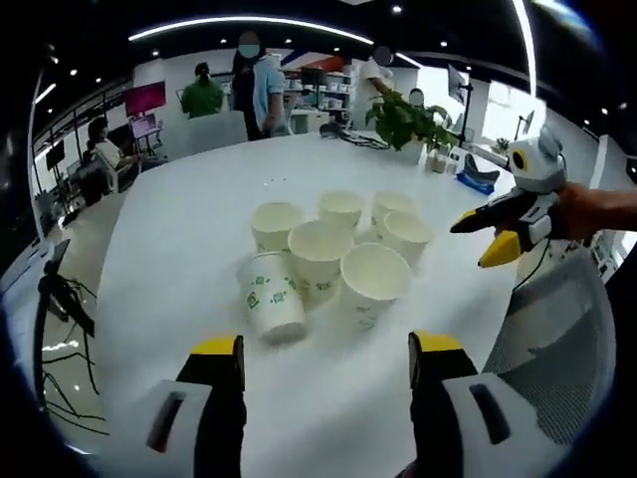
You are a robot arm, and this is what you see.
<question>Camera-to-white table at pixel column 179, row 229 range in mm?</question>
<answer>Approximately 366 millimetres</answer>
<question>how far is the surface at column 467, row 144 from the white table at pixel column 179, row 229 in real life
Report lengths in mm.</question>
<answer>Approximately 3661 millimetres</answer>
<question>Looking at this photo, what's the depth of the surface at column 348, row 276 in mm?</question>
<answer>Approximately 209 millimetres</answer>
<question>Can you tell how far the surface at column 276, row 283 is from the camera in mm?</question>
<answer>Approximately 211 millimetres</answer>
<question>depth from camera for the surface at column 495, row 247
Report lengths in mm.</question>
<answer>Approximately 150 millimetres</answer>
<question>Which one is farther, camera-wise: the surface at column 492, row 204 or the surface at column 467, row 144?</question>
<answer>The surface at column 467, row 144</answer>
<question>The surface at column 192, row 318 to the surface at column 492, row 204, how far in mm?</question>
<answer>Approximately 436 millimetres</answer>
